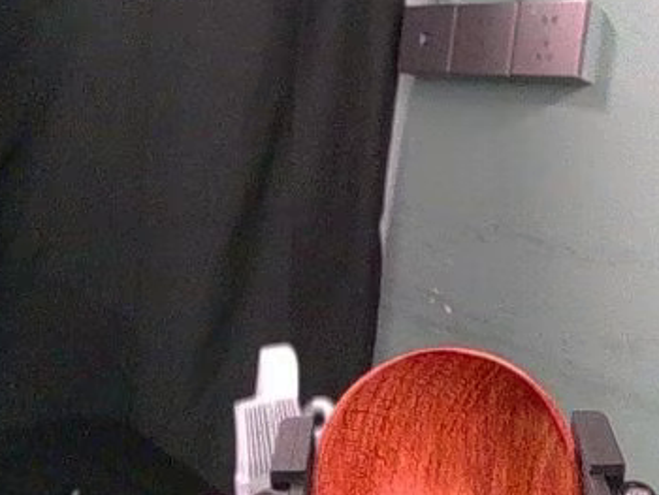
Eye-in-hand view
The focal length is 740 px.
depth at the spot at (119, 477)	79 centimetres
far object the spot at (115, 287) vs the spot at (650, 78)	the spot at (115, 287)
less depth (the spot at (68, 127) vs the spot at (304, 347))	the spot at (68, 127)
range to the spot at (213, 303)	94 centimetres
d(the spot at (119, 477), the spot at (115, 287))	21 centimetres
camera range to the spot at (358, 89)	93 centimetres
